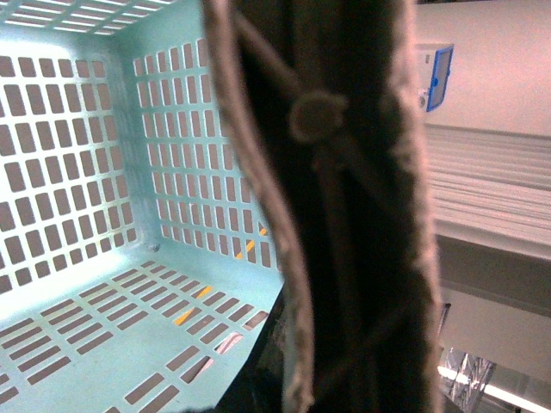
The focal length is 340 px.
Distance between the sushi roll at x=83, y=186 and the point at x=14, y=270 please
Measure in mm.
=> no sushi roll in view
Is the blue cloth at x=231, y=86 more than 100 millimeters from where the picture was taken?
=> blue cloth not found
